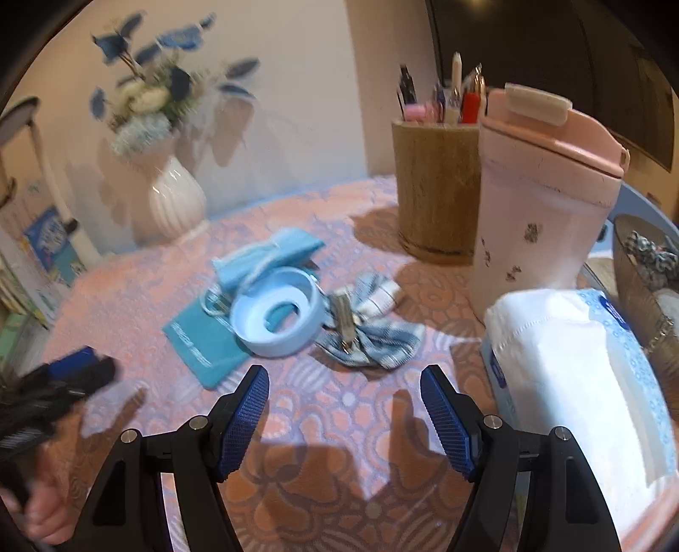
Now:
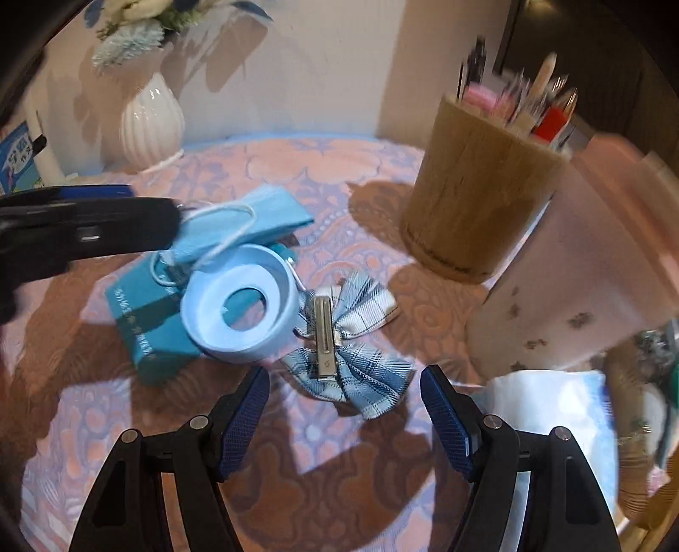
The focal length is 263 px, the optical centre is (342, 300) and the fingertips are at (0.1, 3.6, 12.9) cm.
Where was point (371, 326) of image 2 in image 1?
[384, 308]
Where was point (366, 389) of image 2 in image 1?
[384, 350]
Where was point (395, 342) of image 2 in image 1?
[407, 318]
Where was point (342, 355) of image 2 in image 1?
[361, 329]
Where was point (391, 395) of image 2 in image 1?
[405, 347]
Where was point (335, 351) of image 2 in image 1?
[355, 328]
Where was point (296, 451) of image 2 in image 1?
[335, 417]
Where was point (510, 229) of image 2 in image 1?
[476, 204]
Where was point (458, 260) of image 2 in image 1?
[447, 246]
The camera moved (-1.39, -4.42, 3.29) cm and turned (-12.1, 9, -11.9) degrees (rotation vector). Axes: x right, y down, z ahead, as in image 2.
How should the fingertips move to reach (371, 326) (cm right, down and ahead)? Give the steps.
Same point in image 1: (384, 308)
Lens distortion: small
Without the rotation = (384, 308) rotated by (12.1, -9, 11.9) degrees = (346, 257)
Shift in y = 257 - 326 = -69 px
Pixels from centre = 257 - 300 = -43 px
Depth = (focal length × move down - pixels from centre × move ahead) / shift = (263 × (-4.42) - (-43) × 3.29) / (-69) = (-1162.46 - (-141.47)) / (-69) = -1020.99 / (-69) = 14.8 cm
Right of the camera = (x - centre x) × depth / focal length = (371 - 342) × 14.8 / 263 = 1.6 cm
Down from the camera = (y - centre y) × depth / focal length = (326 - 300) × 14.8 / 263 = 1.5 cm
From the fingertips = (right, down, depth) - fingertips = (1.6, 1.5, 14.8) - (0.1, 3.6, 12.9) = (1.5, -2.1, 1.9) cm
Between the fingers? no
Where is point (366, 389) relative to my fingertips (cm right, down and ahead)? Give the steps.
Same point in image 1: (384, 350)
Lens distortion: small
Without the rotation = (384, 350) rotated by (12.1, -9, 11.9) degrees = (337, 297)
Shift in y = 297 - 389 = -92 px
Pixels from centre = 297 - 300 = -3 px
Depth = (focal length × move down - pixels from centre × move ahead) / shift = (263 × (-4.42) - (-3) × 3.29) / (-92) = (-1162.46 - (-9.87)) / (-92) = -1152.59 / (-92) = 12.5 cm
Right of the camera ≈ 1.2 cm
Down from the camera ≈ 4.4 cm
From the fingertips = (right, down, depth) - fingertips = (1.2, 4.4, 12.5) - (0.1, 3.6, 12.9) = (1.1, 0.8, -0.4) cm
Between the fingers? yes
